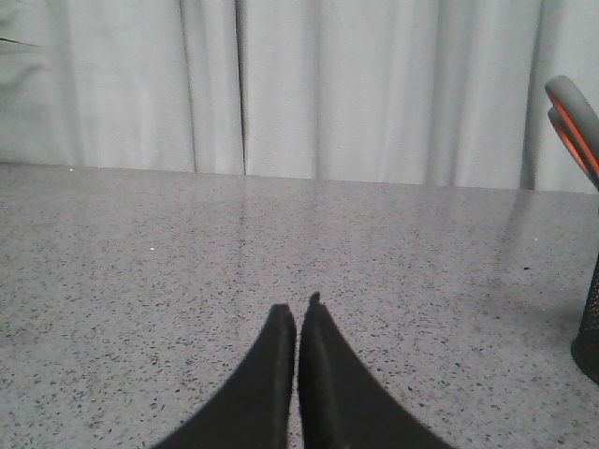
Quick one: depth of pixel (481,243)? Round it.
46 centimetres

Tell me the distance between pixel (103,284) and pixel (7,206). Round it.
23 centimetres

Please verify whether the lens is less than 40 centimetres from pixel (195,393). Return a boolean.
True

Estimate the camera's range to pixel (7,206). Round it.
50 centimetres

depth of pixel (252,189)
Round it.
60 centimetres

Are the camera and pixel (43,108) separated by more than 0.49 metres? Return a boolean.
True

